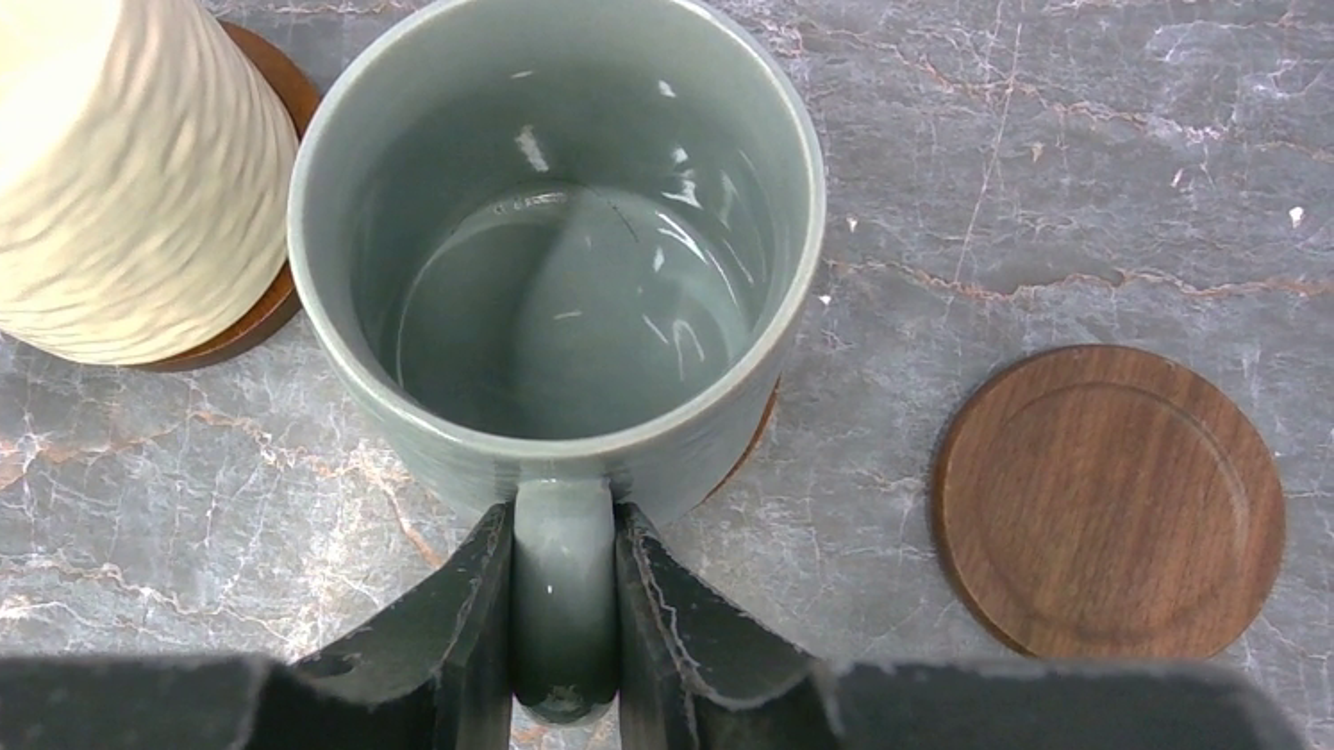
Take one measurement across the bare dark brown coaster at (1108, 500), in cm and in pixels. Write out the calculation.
Actual size ≈ 9.0 cm
Edge pixels: (931, 501), (1283, 501)
Size in pixels = 1283 - 931 = 352 px
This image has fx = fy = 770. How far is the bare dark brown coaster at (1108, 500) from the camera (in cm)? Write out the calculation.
Depth = focal length * actual size / size in pixels = 770 * 9.0 / 352 = 19.7 cm
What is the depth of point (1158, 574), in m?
0.202
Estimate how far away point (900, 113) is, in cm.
22.7
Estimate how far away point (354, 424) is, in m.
0.227
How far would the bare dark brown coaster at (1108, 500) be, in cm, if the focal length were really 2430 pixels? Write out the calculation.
Depth = focal length * actual size / size in pixels = 2430 * 9.0 / 352 = 62.1 cm
